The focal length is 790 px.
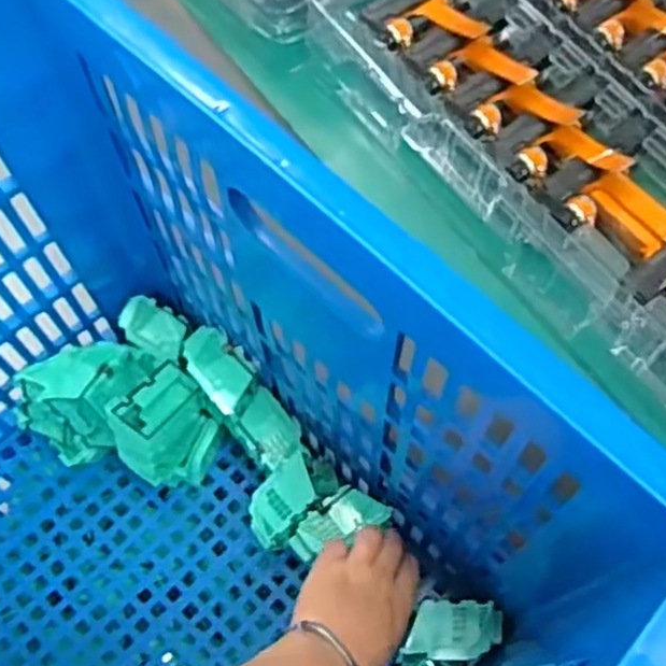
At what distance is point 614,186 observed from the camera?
0.37 meters

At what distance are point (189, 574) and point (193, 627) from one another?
44mm

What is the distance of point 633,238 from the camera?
35.7 cm

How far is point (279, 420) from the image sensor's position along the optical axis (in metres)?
0.65

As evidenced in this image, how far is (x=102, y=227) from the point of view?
64.9cm

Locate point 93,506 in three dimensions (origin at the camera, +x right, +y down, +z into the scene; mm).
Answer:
(-206, 154, 701)

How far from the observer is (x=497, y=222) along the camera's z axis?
37.4 centimetres

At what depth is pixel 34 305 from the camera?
64.6 cm

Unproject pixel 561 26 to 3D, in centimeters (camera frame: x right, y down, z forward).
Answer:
(11.7, -15.3, 40.4)

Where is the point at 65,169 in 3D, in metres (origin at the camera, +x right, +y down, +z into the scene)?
(-0.181, -0.109, 0.573)

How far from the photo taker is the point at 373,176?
443 millimetres

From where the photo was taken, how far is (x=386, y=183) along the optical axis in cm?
43.7

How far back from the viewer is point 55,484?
0.72 meters
